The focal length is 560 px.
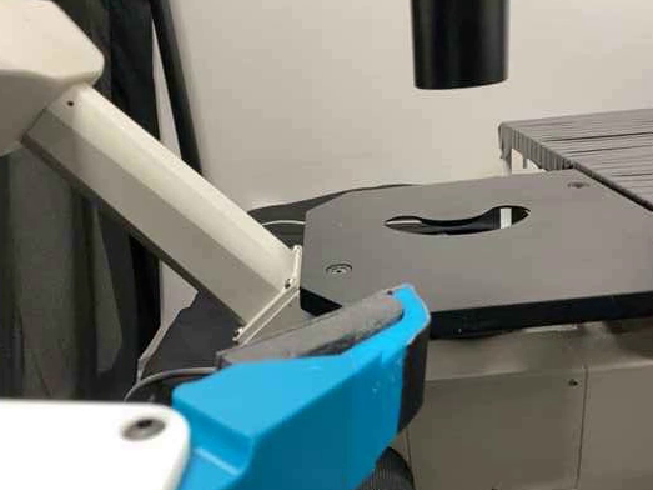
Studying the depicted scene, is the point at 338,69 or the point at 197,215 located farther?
the point at 338,69

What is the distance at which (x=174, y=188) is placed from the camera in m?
0.304

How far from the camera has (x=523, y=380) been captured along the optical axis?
0.824 ft

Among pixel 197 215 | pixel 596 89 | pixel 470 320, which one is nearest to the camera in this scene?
pixel 470 320

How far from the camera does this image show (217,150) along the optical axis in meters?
1.172

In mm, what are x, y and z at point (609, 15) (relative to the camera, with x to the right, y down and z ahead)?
(539, -436, 1050)

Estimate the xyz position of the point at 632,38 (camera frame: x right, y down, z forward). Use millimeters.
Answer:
(589, -398, 1063)

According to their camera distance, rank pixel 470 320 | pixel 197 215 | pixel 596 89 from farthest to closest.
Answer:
pixel 596 89 > pixel 197 215 > pixel 470 320

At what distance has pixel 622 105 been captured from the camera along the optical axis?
3.628 feet

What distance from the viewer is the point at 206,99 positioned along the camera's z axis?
3.734ft

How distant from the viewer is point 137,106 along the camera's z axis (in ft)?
3.714

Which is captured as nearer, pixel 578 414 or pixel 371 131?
pixel 578 414

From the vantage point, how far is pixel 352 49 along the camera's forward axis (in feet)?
3.575

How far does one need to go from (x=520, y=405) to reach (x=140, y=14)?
1.064 metres

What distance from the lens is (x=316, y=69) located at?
110.6 cm

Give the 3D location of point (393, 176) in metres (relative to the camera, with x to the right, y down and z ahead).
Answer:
(0.142, -0.143, 1.172)

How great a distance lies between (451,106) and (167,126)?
584 millimetres

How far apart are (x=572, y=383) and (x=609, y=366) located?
0.057 feet

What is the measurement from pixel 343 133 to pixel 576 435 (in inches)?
37.26

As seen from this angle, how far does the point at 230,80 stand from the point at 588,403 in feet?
3.306

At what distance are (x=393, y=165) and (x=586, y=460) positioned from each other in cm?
94.2

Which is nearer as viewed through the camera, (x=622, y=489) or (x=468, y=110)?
(x=622, y=489)

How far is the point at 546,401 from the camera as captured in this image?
0.253 metres
